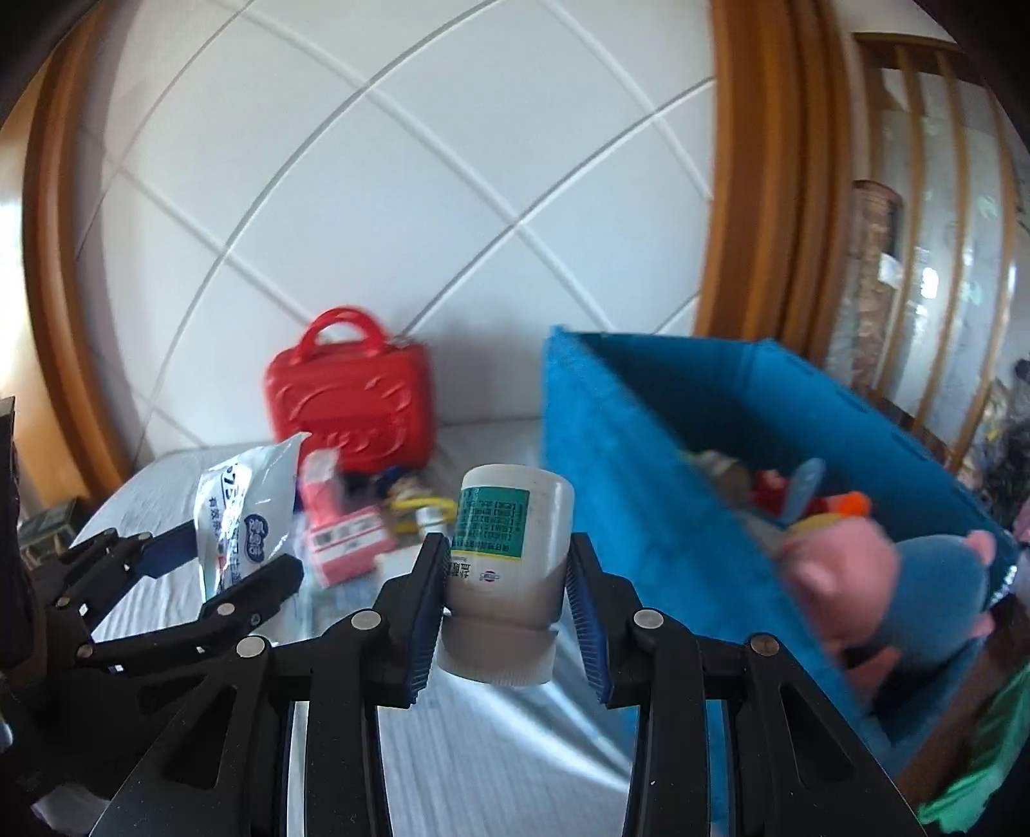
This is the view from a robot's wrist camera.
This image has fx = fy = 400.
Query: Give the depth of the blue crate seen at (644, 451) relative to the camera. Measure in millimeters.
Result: 284
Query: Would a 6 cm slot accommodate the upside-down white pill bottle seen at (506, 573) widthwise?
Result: yes
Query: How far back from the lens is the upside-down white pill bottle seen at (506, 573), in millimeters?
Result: 100
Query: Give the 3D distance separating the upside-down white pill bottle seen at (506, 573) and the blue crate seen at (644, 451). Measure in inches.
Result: 8.3
